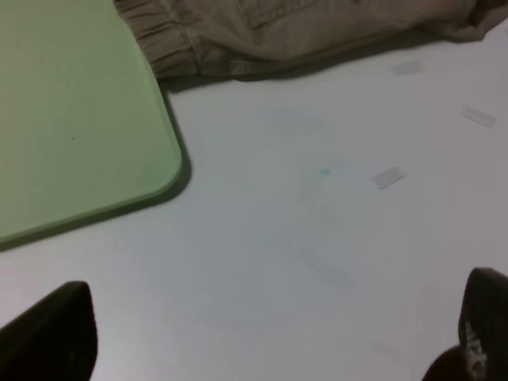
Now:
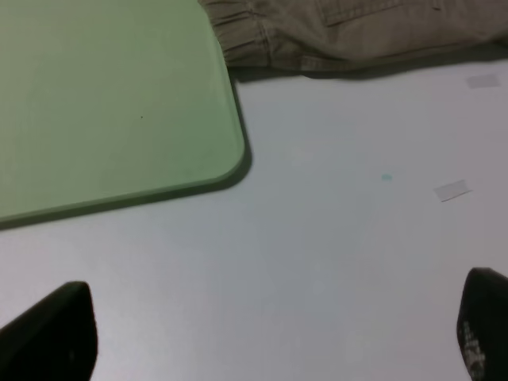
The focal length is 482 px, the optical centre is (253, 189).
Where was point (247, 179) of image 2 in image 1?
[188, 189]
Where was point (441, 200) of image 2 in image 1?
[379, 187]
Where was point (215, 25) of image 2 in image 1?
[139, 38]
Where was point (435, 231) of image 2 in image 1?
[375, 218]
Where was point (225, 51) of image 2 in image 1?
[152, 62]
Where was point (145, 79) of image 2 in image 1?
[74, 99]
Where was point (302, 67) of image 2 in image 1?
[231, 72]
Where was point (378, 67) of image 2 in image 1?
[306, 64]
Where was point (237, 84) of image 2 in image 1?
[169, 95]
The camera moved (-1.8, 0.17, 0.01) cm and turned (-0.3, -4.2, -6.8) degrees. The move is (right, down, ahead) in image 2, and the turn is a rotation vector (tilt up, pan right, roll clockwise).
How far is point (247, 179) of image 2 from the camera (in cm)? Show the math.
In image 1: (188, 189)
Lens distortion: small
Without the rotation = (188, 189) rotated by (0.3, 4.2, 6.8) degrees = (224, 181)
Disparity in x = 224 - 247 = -23 px
Pixels from centre = 224 - 253 = -29 px
Depth = (focal length × move right - pixels from centre × move ahead) / disparity = (482 × (-1.8) - (-29) × 0.01) / (-23) = (-867.6 - (-0.29)) / (-23) = -867.31 / (-23) = 37.7 cm
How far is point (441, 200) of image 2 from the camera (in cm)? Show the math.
In image 1: (379, 187)
Lens distortion: small
Without the rotation = (379, 187) rotated by (0.3, 4.2, 6.8) degrees = (417, 202)
Disparity in x = 417 - 441 = -24 px
Pixels from centre = 417 - 253 = 164 px
Depth = (focal length × move right - pixels from centre × move ahead) / disparity = (482 × (-1.8) - 164 × 0.01) / (-24) = (-867.6 - 1.64) / (-24) = -869.24 / (-24) = 36.2 cm
